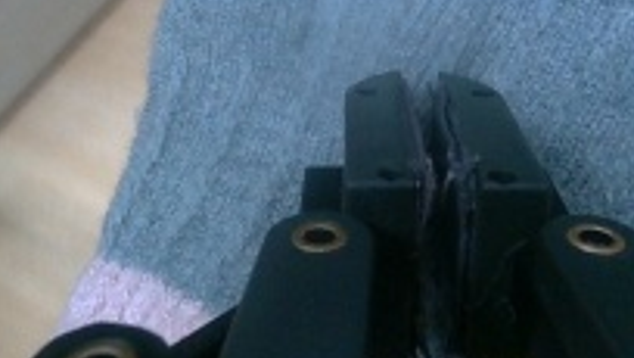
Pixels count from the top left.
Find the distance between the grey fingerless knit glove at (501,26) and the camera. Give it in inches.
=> 4.1 inches
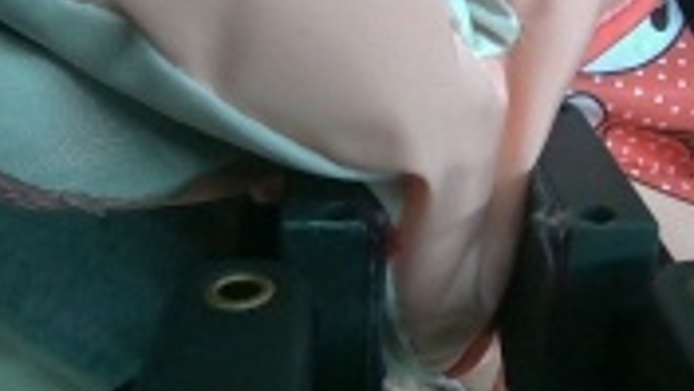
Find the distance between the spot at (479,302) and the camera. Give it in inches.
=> 3.6 inches
